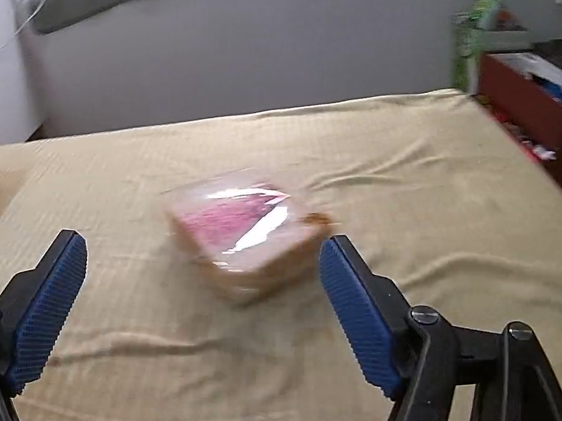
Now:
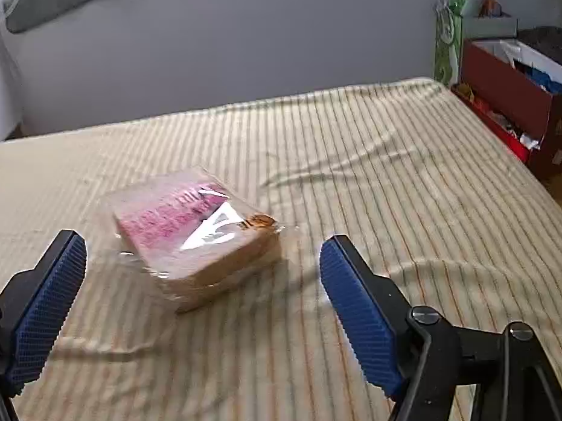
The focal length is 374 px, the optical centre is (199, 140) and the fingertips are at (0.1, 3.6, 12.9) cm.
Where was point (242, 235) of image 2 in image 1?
[301, 231]
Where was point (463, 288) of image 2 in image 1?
[495, 280]
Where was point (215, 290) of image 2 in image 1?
[278, 283]
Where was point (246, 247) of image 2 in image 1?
[305, 243]
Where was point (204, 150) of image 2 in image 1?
[249, 153]
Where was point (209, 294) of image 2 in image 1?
[272, 286]
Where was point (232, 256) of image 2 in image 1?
[293, 251]
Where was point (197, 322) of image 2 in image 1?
[260, 314]
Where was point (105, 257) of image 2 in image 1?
[160, 254]
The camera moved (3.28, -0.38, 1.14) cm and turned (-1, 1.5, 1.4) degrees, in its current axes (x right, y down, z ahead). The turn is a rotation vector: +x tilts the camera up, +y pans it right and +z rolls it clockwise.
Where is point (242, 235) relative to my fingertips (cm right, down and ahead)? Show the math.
In image 1: (301, 231)
Lens distortion: too large to triangulate
Depth by eye ≈ 20.5 cm
Right of the camera ≈ 2.4 cm
Down from the camera ≈ 5.4 cm
Offset = (right, down, depth) - fingertips = (2.4, 5.4, 20.5) - (0.1, 3.6, 12.9) = (2.3, 1.8, 7.6) cm
If I closed now, would that point be between the fingertips? no
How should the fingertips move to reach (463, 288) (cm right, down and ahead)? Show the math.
In image 1: (495, 280)
Lens distortion: too large to triangulate
Depth by eye ≈ 16.0 cm
Right of the camera ≈ 15.1 cm
Down from the camera ≈ 8.4 cm
Offset = (right, down, depth) - fingertips = (15.1, 8.4, 16.0) - (0.1, 3.6, 12.9) = (15.0, 4.8, 3.1) cm
If I closed now, would that point be between the fingertips? no
